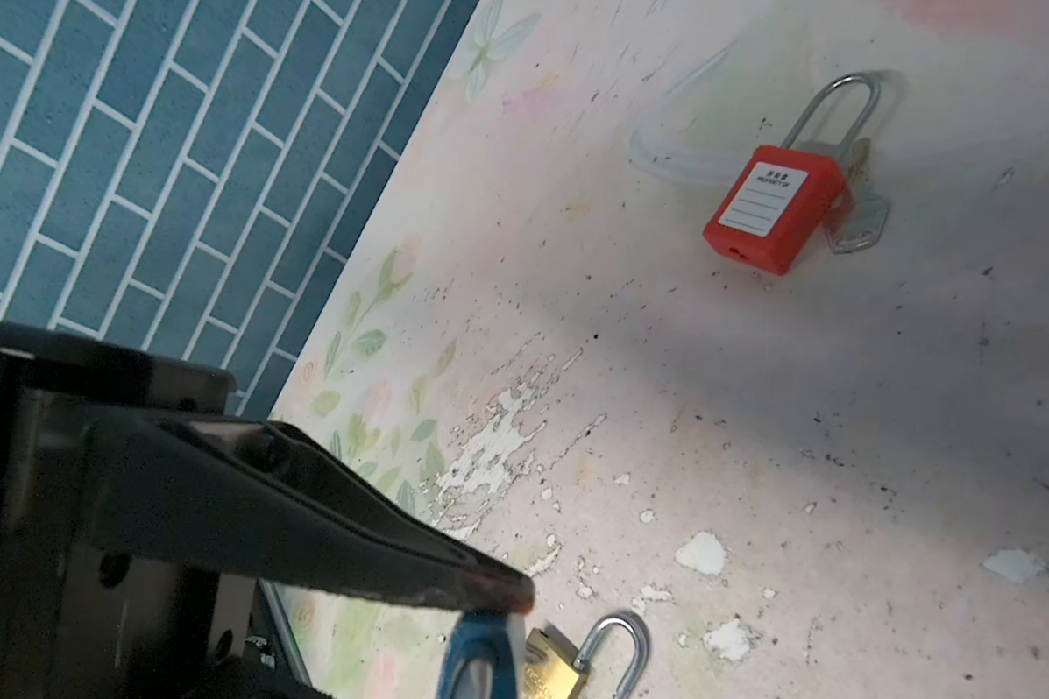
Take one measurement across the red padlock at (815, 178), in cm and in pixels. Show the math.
Real span ≈ 3.7 cm
Edge pixels: (774, 146), (841, 199)
Span in the image = √((841 - 774)² + (199 - 146)²) = 85 px
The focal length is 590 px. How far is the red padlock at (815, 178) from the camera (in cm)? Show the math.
Distance = focal length × real span / span in the image = 590 × 3.7 / 85 = 25.7 cm
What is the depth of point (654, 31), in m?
0.39
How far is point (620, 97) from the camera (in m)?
0.39
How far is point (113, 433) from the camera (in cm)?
9.7
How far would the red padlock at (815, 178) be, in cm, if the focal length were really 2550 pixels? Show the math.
Distance = focal length × real span / span in the image = 2550 × 3.7 / 85 = 111.0 cm
